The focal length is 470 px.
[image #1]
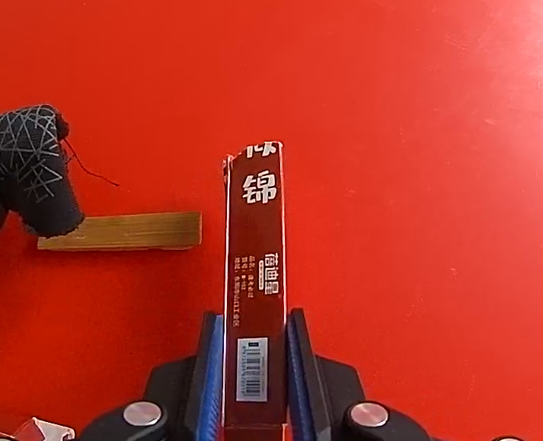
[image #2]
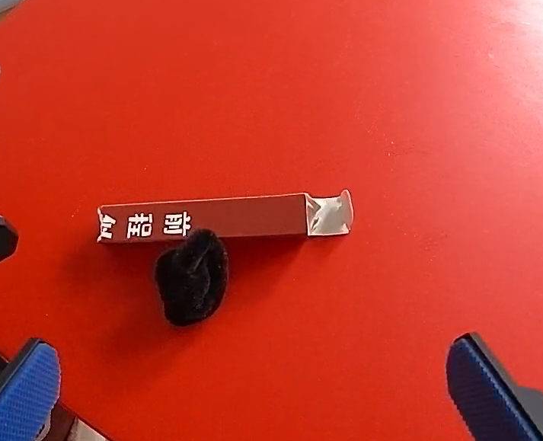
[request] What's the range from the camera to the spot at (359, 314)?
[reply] Estimated at 15.9 centimeters.
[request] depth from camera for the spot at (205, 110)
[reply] 21.2 centimeters.
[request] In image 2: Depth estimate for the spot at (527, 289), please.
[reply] Somewhere near 15.9 centimeters.
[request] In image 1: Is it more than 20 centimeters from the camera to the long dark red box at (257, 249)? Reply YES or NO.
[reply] NO
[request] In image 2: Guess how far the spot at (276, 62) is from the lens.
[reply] Around 22.7 centimeters.
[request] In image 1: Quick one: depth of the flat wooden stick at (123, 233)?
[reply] About 15.2 centimeters.
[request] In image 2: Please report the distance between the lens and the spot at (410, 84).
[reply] It's 21.5 centimeters away.
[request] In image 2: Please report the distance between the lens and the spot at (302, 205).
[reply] Around 16.4 centimeters.
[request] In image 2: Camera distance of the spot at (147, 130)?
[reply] Looks like 20.7 centimeters.
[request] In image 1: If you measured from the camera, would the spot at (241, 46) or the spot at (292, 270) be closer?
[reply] the spot at (292, 270)
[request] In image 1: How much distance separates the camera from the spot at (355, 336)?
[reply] The camera is 14.0 centimeters from the spot at (355, 336).
